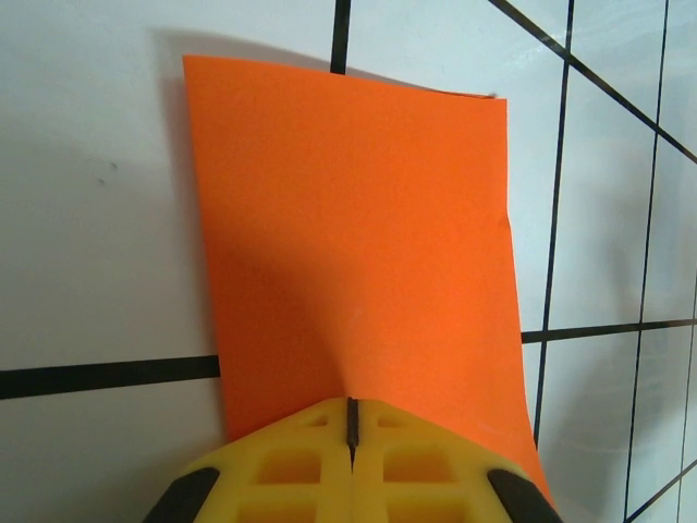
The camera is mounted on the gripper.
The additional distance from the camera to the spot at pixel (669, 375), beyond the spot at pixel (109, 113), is 19 centimeters.
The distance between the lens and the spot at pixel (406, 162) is 10 centimeters.
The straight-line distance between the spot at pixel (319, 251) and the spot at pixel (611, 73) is 17 centimeters.
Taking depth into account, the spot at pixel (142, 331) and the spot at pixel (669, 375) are 29 centimeters apart.
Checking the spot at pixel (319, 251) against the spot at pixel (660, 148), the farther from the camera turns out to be the spot at pixel (660, 148).
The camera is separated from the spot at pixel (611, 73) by 18 centimeters.
